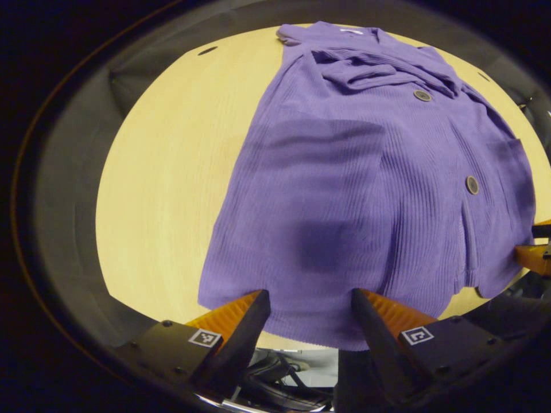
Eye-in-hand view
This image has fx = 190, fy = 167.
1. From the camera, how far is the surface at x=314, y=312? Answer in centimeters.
13.0 centimeters.
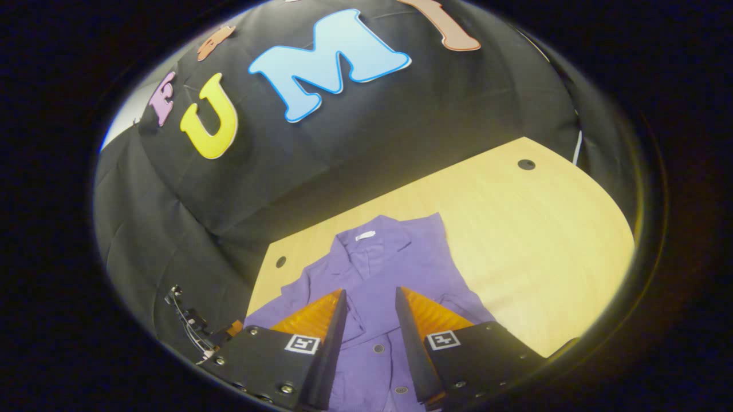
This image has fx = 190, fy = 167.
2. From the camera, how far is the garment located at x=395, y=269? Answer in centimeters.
36.8 centimeters.
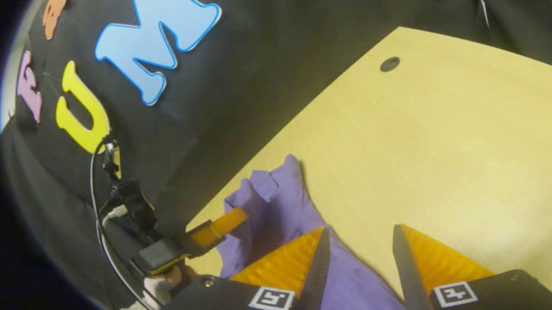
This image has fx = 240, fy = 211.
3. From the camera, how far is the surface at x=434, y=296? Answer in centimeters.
6.0 centimeters.
